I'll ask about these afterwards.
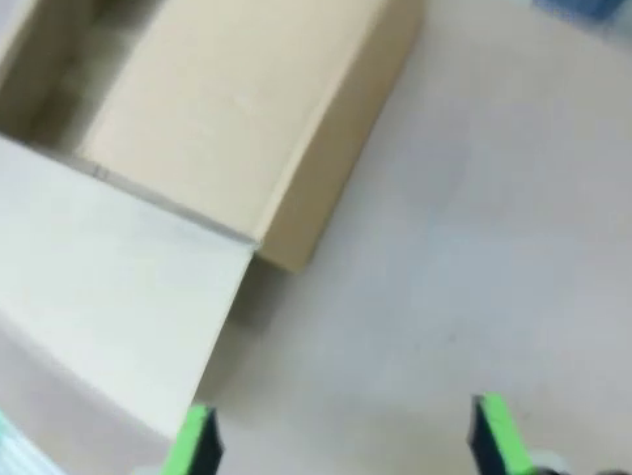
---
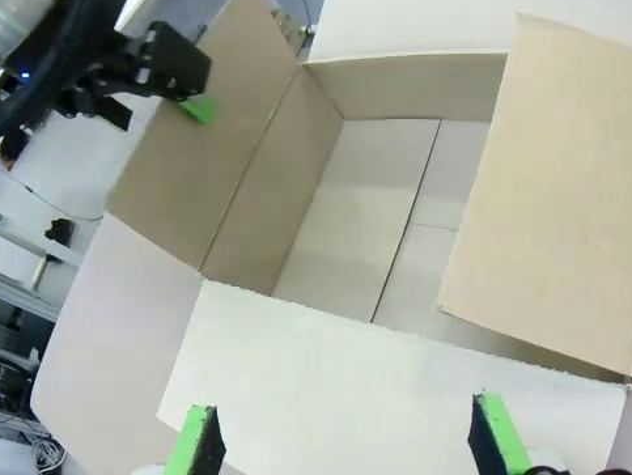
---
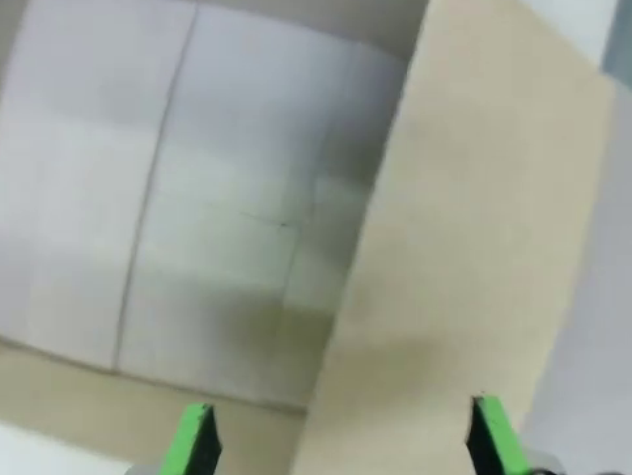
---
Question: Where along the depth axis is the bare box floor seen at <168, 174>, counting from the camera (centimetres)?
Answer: 28.8cm

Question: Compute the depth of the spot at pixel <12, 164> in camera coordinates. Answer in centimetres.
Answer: 27.3cm

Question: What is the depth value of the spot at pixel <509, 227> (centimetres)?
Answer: 18.8cm

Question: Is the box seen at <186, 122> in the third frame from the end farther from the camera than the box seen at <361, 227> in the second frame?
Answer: no

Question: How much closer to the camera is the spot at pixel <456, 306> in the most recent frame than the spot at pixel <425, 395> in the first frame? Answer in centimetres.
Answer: 13.9cm

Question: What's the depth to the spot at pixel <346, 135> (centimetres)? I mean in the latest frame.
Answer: 29.6cm

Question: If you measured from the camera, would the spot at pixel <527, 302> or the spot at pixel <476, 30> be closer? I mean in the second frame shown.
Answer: the spot at pixel <527, 302>

